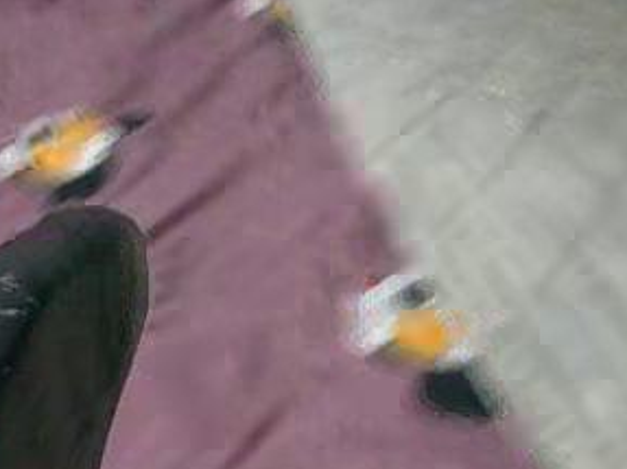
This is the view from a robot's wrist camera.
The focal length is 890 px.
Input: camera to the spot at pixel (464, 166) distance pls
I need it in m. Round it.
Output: 0.71
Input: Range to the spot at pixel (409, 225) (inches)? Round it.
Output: 25
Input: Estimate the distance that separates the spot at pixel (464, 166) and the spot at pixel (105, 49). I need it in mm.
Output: 345
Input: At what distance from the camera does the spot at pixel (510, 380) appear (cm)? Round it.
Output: 52
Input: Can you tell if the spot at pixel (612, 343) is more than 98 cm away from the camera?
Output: No
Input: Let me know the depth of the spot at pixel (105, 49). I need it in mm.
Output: 815
